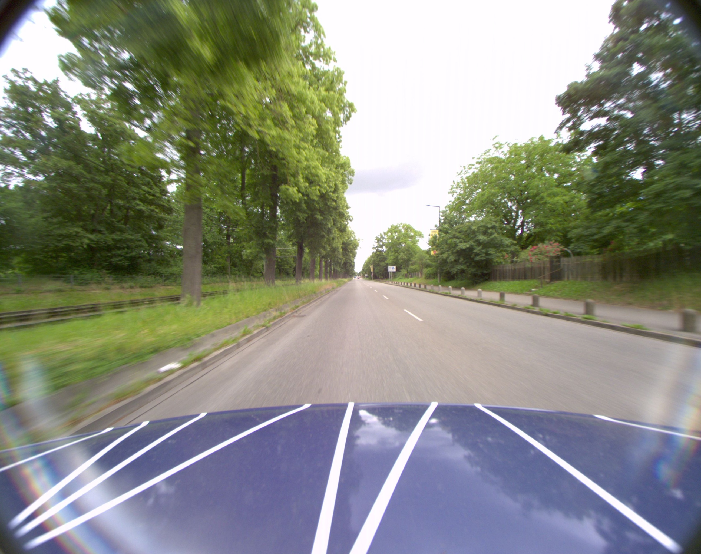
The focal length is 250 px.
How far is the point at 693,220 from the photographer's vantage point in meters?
10.2

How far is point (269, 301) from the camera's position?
1057 centimetres

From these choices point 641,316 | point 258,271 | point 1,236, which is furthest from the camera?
point 258,271

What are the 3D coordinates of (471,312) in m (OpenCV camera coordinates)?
(5.45, 1.47, 11.26)

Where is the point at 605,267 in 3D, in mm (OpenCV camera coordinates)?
(13597, -652, 13207)

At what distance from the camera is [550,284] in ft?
54.3

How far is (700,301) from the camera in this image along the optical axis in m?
8.32

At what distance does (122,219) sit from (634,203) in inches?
1416

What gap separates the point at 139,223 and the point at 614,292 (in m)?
36.6

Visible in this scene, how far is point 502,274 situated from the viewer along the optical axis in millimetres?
21725

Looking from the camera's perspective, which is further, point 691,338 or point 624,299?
point 624,299

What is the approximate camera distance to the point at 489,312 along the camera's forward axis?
450 inches

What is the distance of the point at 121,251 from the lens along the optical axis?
1958 centimetres

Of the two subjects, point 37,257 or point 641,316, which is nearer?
point 641,316

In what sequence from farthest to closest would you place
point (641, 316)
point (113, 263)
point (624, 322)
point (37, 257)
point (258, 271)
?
1. point (258, 271)
2. point (113, 263)
3. point (37, 257)
4. point (641, 316)
5. point (624, 322)

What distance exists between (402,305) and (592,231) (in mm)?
9397

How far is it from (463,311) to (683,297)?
283 inches

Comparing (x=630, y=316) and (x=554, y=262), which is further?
(x=554, y=262)

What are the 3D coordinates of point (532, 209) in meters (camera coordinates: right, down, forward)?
(17.14, -6.66, 23.38)

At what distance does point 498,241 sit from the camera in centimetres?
2247

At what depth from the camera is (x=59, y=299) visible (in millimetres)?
14456

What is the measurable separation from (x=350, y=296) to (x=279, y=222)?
9.86 metres

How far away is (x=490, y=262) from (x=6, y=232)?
34.6 meters
